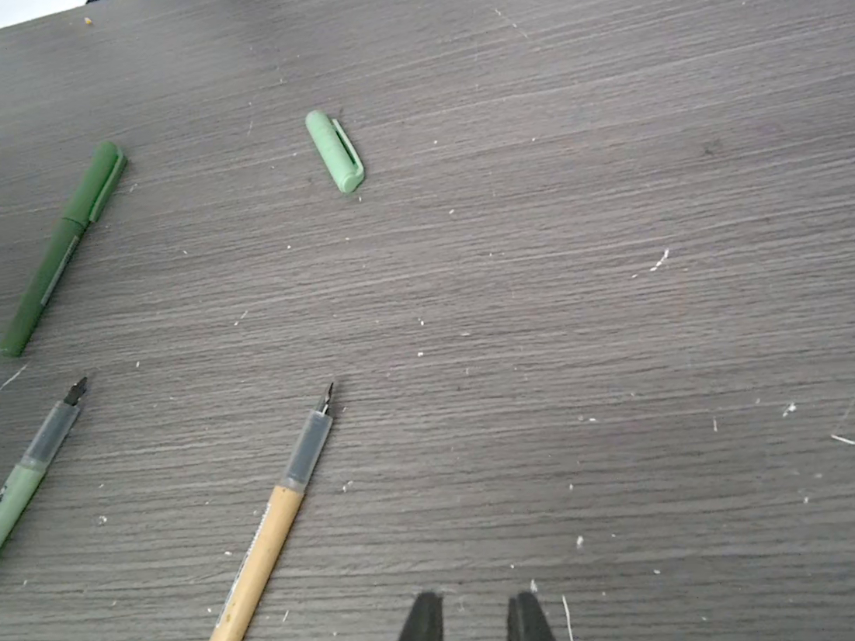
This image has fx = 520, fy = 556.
fingertips to the tan pen located at (286, 497) under 300 millimetres? Yes
